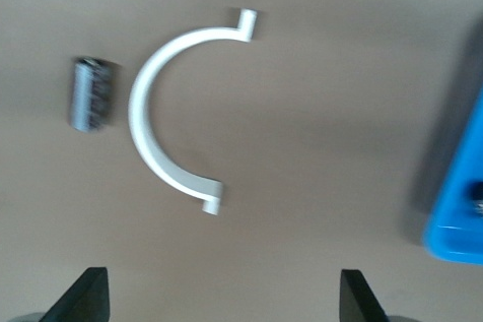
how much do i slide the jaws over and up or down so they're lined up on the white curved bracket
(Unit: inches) 3.5in to the left, then 3.1in up
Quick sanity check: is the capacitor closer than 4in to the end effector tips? no
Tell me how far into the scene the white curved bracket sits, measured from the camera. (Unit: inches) 14.0in
